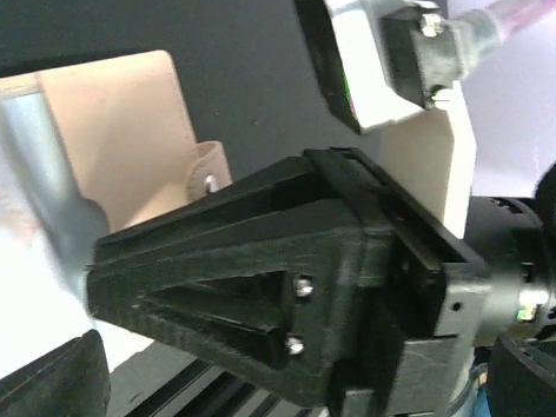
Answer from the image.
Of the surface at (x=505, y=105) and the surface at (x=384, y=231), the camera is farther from the surface at (x=505, y=105).
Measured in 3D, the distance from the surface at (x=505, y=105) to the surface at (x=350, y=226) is 56.8 cm.
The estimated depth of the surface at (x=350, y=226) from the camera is 12.3 cm.
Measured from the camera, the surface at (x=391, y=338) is 12.0 cm away.
